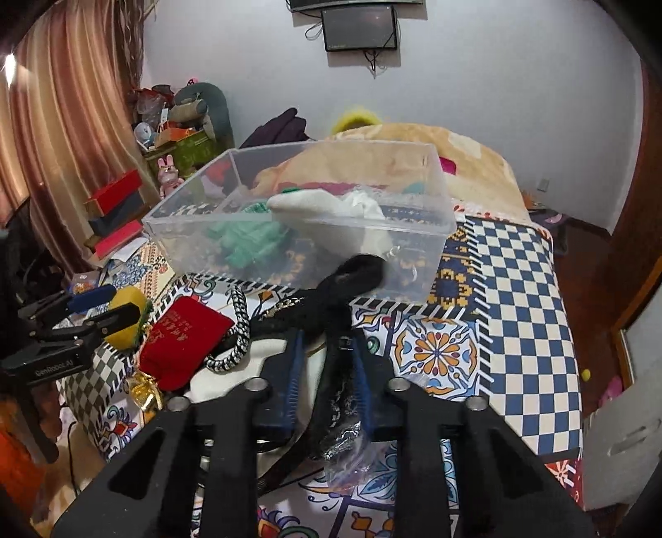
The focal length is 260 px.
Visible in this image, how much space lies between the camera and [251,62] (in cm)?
117.0

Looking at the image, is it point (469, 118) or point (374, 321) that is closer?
point (374, 321)

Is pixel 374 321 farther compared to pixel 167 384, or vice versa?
pixel 374 321

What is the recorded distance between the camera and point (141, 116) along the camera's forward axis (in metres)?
1.305

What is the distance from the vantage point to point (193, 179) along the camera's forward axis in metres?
0.244

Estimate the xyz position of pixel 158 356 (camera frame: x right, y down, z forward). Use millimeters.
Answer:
(-102, 50, 129)

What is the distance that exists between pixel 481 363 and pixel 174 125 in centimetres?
195.3

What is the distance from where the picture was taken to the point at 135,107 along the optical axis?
1.251 m

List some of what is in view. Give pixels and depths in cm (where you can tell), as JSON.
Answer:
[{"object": "clear plastic bin", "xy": [439, 248]}, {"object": "black-and-white braided cord", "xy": [240, 331]}, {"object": "white cloth", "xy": [327, 207], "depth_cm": 15.2}, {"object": "red velvet pouch", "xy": [182, 344], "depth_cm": 13.7}, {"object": "yellow sponge", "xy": [128, 338], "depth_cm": 17.6}, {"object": "cloth-covered table", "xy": [526, 290], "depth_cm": 17.2}]

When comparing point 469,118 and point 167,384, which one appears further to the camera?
point 469,118

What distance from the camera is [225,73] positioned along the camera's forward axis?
123.9 centimetres

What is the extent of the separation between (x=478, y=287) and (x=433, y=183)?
0.094 meters

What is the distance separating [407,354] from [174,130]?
1.715m

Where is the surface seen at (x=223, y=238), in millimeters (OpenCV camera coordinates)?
(-76, -27, 184)

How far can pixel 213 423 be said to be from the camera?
0.061 m

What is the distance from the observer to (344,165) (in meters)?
0.272

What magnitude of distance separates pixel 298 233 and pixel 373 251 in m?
0.048

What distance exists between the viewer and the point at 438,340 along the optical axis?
161mm
